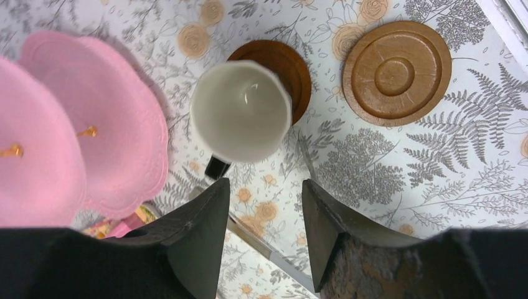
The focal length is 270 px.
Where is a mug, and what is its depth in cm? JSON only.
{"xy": [241, 101], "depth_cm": 31.2}
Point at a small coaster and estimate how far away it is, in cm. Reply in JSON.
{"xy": [270, 53], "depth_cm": 30.2}
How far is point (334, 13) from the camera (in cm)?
28.6
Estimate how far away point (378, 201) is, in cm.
34.7
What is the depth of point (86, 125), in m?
0.384
